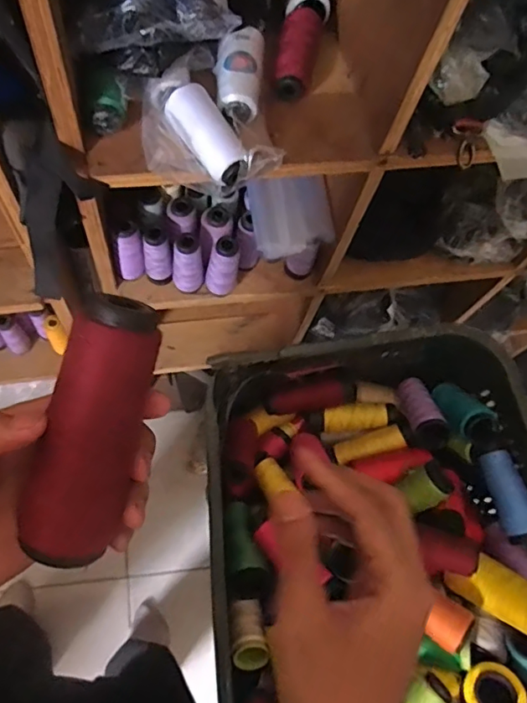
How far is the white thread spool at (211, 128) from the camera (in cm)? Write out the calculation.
Endpoints: (175, 88), (239, 180)
Physical size ≈ 11.4 cm
Size in the image = √((239 − 175)² + (180 − 88)²) = 112 px
Focal length ≈ 530 px
Depth = focal length × physical size / size in the image = 530 × 11.4 / 112 = 53.9 cm
